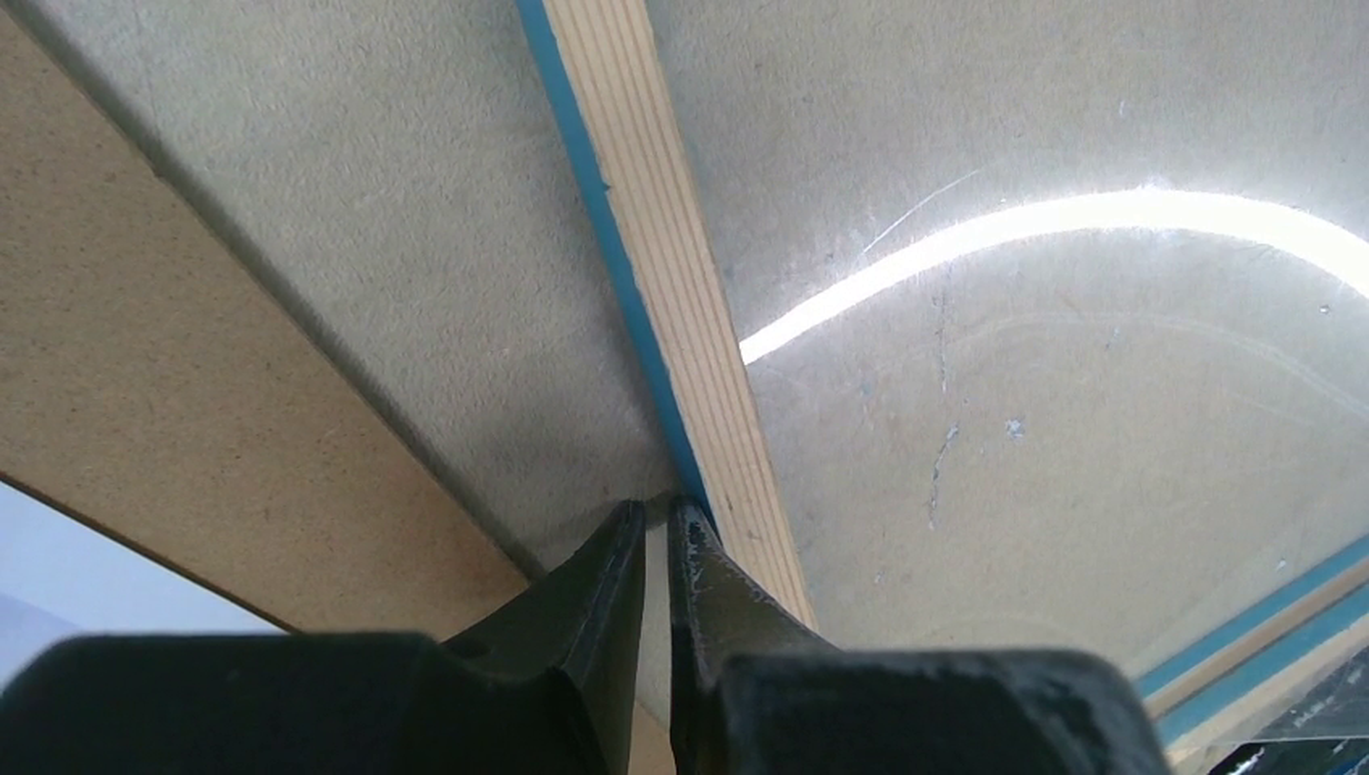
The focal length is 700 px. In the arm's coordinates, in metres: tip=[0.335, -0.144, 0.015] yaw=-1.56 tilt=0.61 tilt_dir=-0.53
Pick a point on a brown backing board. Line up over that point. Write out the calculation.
Brown backing board: pixel (188, 427)
Spot straight below the gripper: (654, 504)
Error right in the image ≈ -0.080 m
Error up in the image ≈ 0.031 m
Image right, in the arm's axes = (cos(yaw), sin(yaw)) = (cos(-1.56), sin(-1.56)) = (0.011, -1.000)
Image up, in the arm's axes = (-sin(yaw), cos(yaw)) = (1.000, 0.011)
Move = error right × image right + error up × image up = -0.080 × (0.011, -1.000) + 0.031 × (1.000, 0.011) = (0.030, 0.080) m
Goal = tip + move = (0.335, -0.144) + (0.030, 0.080) = (0.365, -0.064) m
Length of the move = √(0.030² + 0.080²) = 0.085 m
Lined up already (within 0.02 m)? 0.085 ≥ 0.02, so no
